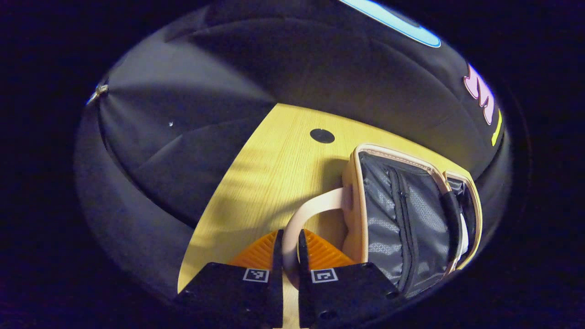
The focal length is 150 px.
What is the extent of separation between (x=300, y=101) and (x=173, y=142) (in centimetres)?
35.0

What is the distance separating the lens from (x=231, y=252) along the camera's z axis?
14.6 centimetres

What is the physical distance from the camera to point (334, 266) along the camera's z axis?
76 millimetres

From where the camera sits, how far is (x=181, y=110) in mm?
237

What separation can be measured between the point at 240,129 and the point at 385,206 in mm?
364

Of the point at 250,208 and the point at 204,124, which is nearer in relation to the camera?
the point at 250,208

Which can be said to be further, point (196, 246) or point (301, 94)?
point (301, 94)

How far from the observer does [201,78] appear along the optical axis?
207mm

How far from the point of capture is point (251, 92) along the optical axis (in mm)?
293

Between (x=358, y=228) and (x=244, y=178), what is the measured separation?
0.178 meters

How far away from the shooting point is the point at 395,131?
1.149 ft

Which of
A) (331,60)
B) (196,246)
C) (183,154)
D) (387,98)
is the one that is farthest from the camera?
(183,154)

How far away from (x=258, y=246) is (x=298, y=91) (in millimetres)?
345

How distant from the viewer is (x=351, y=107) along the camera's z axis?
0.318 metres

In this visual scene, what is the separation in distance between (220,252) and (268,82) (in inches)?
14.72

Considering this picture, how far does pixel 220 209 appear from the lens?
0.597 ft

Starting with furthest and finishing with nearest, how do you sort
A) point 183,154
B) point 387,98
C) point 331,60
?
point 183,154
point 387,98
point 331,60

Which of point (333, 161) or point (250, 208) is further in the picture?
point (333, 161)

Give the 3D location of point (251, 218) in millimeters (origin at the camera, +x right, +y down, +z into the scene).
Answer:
(-55, 77, 182)

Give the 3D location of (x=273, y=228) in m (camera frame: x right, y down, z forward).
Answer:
(-0.025, 0.090, 0.178)

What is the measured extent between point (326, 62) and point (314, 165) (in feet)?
0.775

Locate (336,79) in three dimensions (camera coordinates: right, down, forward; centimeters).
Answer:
(9.4, -21.3, 24.8)

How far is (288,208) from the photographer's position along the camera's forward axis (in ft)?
0.660
